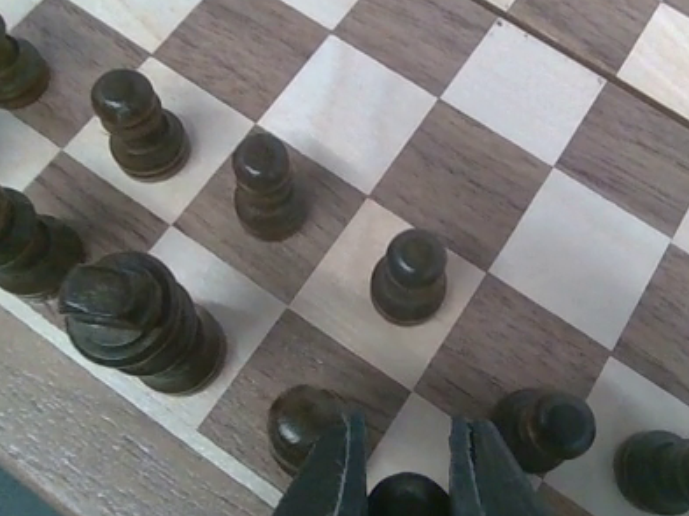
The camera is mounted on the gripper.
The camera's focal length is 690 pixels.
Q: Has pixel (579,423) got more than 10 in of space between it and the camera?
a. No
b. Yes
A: a.
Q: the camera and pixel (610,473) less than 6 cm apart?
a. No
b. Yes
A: a.
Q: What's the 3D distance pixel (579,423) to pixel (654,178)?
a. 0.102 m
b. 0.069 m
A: b.
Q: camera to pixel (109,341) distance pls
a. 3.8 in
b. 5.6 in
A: a.
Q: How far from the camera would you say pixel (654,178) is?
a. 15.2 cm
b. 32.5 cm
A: a.
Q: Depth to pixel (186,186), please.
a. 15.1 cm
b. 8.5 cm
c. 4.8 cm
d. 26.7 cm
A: a.
